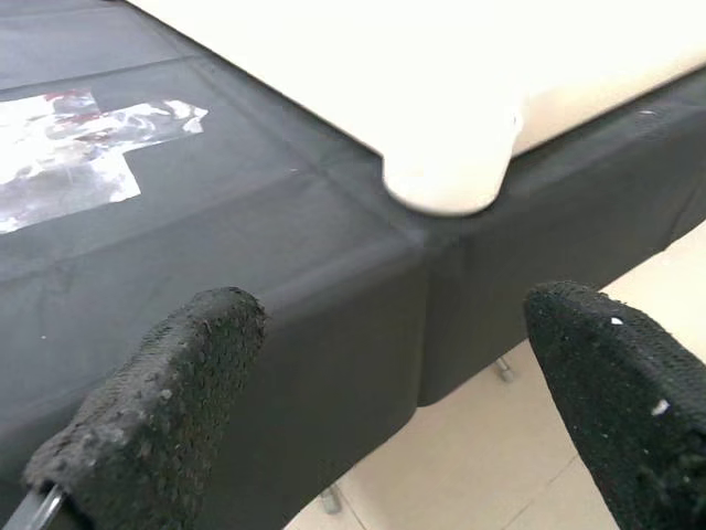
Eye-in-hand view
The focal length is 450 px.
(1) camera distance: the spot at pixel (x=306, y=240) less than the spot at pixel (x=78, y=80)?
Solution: yes
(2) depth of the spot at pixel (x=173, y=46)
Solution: about 37.8 cm
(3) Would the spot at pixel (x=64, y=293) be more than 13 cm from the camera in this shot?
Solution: yes
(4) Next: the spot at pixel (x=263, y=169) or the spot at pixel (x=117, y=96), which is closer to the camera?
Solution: the spot at pixel (x=263, y=169)
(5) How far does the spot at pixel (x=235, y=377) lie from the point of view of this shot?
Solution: about 8.7 cm
